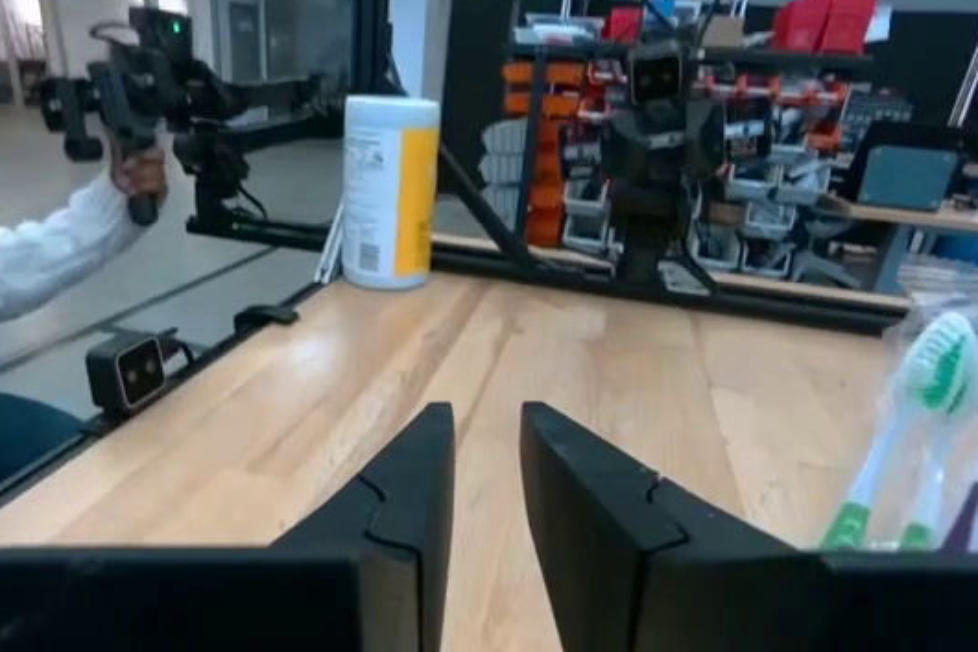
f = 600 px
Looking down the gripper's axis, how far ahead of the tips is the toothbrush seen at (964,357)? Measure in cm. The toothbrush seen at (964,357) is 7.3 cm ahead.
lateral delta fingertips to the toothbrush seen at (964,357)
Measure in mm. 157 mm to the right, more or less.
